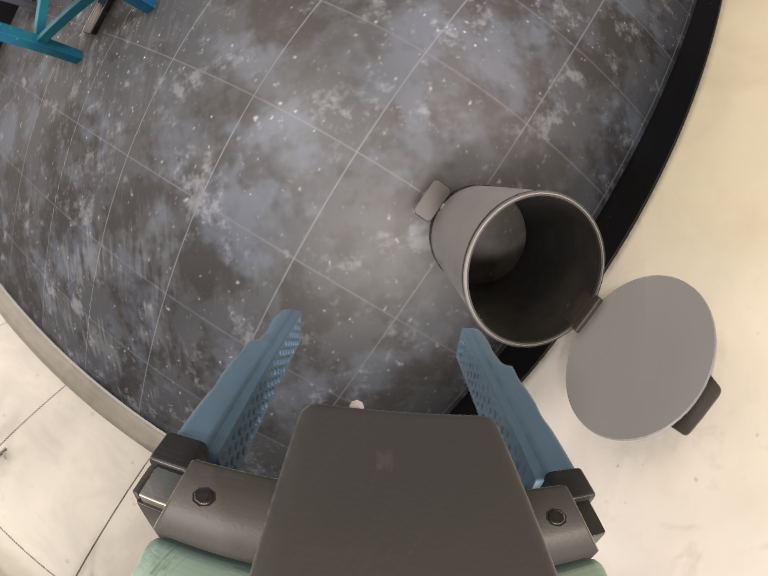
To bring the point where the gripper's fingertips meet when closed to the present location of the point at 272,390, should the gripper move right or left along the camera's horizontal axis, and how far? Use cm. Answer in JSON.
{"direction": "left", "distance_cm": 4.1}

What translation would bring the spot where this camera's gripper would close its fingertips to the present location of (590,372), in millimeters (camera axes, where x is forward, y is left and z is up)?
(251, -309, -102)

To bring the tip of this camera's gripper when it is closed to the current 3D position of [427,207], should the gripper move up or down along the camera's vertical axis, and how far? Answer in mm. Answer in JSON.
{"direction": "up", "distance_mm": 204}

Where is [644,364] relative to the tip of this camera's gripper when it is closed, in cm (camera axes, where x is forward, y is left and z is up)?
(17.1, -34.7, -7.8)

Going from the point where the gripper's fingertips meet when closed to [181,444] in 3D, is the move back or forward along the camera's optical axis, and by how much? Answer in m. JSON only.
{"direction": "back", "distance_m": 0.103}

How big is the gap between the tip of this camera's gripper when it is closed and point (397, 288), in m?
0.664

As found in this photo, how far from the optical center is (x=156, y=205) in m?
0.748

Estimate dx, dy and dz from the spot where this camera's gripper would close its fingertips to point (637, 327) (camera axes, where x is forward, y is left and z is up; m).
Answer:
(0.209, -0.363, -0.033)

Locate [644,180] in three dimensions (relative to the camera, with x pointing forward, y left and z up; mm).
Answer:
(631, -661, 273)

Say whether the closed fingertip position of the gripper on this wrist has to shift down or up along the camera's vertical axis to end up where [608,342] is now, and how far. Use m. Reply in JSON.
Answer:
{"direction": "down", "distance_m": 0.058}

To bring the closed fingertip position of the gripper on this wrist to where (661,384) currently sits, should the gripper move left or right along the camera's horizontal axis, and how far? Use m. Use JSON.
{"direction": "right", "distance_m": 0.347}

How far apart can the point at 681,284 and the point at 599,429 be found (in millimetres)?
231

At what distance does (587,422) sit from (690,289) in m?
0.235

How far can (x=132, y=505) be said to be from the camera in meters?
0.645

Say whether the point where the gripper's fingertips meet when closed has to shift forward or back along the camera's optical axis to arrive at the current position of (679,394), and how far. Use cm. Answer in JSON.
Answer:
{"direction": "forward", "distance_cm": 10.3}

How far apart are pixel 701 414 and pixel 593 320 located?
247 millimetres

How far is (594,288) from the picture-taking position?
1.558 ft

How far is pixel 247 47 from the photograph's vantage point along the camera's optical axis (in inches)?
24.72

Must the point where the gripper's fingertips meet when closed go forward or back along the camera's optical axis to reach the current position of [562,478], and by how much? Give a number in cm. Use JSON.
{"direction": "back", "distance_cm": 9.9}

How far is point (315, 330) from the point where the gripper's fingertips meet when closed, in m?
0.726
